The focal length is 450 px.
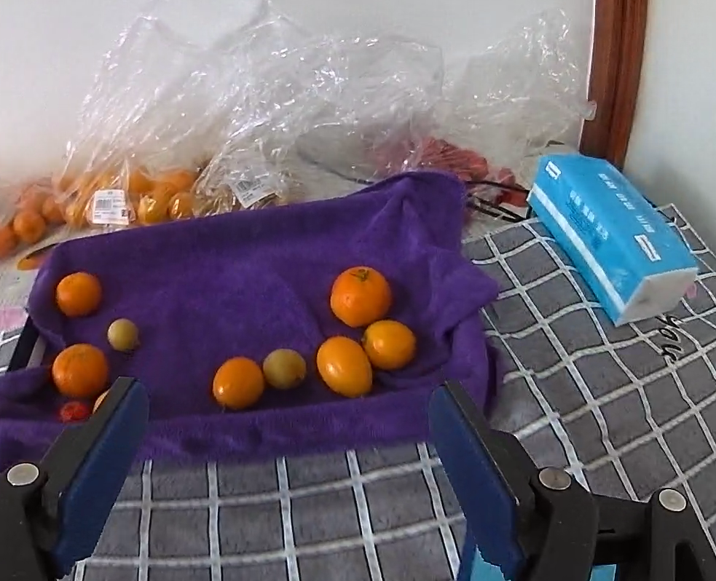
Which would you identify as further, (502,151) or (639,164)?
(639,164)

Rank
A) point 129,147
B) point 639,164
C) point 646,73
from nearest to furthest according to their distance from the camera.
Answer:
point 129,147
point 646,73
point 639,164

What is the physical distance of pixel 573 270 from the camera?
0.34m

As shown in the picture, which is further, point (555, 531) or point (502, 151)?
point (502, 151)

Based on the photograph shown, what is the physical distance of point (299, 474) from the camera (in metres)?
0.25

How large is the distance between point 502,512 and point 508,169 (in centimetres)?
43.2

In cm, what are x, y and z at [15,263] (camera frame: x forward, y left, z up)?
(38.9, 37.3, 2.6)

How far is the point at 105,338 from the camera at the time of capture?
0.31 meters

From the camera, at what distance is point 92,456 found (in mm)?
72

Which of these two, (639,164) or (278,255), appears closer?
(278,255)

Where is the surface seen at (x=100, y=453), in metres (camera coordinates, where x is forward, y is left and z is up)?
(0.074, 0.050, -0.034)

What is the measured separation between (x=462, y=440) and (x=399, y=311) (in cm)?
23.7

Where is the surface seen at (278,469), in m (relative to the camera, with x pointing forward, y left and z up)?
(0.251, 0.044, -0.107)

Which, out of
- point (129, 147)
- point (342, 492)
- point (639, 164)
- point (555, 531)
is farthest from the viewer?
point (639, 164)

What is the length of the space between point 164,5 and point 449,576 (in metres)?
0.55

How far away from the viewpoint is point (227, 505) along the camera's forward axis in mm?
231

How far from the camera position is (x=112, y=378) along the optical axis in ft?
0.94

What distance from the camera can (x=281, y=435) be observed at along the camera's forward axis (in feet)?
0.79

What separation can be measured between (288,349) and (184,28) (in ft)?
1.20

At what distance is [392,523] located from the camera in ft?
0.73

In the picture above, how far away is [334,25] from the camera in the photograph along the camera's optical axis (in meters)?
0.43

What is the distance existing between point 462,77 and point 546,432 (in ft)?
1.30

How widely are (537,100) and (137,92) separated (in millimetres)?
421
